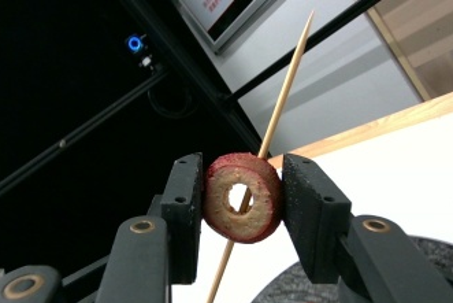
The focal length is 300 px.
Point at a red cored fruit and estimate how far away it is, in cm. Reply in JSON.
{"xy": [237, 167], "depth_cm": 10.1}
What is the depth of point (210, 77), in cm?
154.6
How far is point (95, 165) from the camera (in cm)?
129.9
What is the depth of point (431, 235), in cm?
22.0
